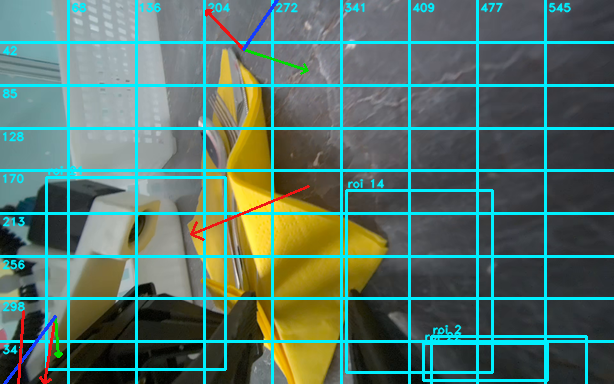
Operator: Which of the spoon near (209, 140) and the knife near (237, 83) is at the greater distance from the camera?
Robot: spoon
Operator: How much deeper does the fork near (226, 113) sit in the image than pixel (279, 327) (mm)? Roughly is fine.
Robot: 55
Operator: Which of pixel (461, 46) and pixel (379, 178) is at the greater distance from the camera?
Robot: pixel (379, 178)
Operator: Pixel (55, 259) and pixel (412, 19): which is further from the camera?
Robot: pixel (55, 259)
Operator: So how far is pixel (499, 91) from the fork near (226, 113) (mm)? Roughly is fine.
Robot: 159
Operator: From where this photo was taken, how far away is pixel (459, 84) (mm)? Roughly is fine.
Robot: 61
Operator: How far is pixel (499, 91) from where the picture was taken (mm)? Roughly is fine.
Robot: 55
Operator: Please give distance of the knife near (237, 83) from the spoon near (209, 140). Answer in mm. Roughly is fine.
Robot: 53
